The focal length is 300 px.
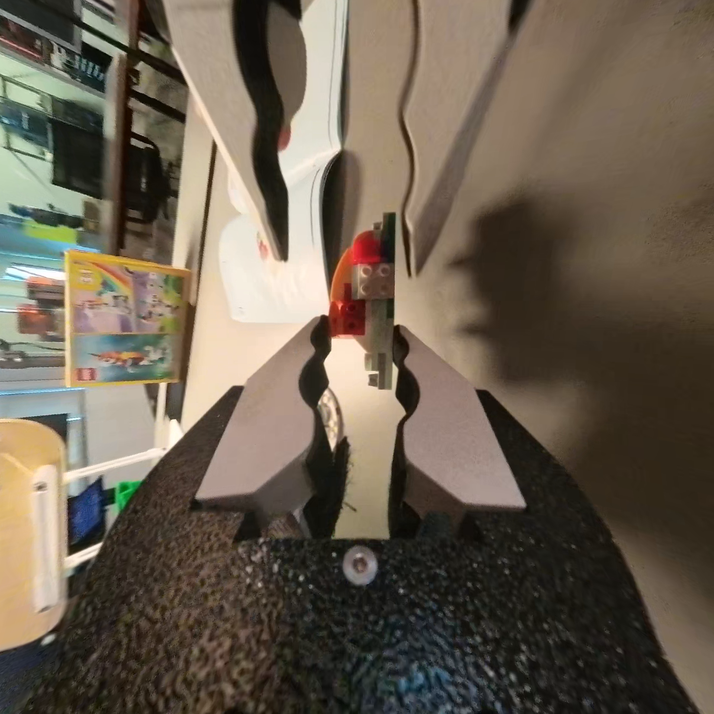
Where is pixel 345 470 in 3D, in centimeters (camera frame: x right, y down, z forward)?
(-0.8, 8.0, 21.2)

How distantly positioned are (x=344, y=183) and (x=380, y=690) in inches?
9.36

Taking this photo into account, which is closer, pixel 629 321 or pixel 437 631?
pixel 437 631

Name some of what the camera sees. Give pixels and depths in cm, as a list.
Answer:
- yellow lego box (123, 320): 44.0 cm
- open booklet (320, 96): 22.1 cm
- beige table (560, 116): 11.7 cm
- white bag (270, 286): 26.5 cm

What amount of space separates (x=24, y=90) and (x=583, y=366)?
673.1 centimetres

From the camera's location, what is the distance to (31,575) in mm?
404

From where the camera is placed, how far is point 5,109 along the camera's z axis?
3808 mm

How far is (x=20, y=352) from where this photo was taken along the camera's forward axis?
0.559 metres

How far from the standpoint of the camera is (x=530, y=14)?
0.407 ft

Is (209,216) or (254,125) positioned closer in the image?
(254,125)

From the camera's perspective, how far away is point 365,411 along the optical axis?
0.197 metres

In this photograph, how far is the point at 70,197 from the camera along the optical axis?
443.6cm

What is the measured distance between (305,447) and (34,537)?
535mm

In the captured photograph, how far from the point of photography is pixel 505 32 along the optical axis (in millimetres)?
64

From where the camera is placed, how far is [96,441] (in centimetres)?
349.5

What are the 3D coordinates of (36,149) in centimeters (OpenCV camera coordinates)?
(-437.7, -282.9, 408.8)

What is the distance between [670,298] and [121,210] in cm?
244.9

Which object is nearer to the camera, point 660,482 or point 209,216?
point 660,482
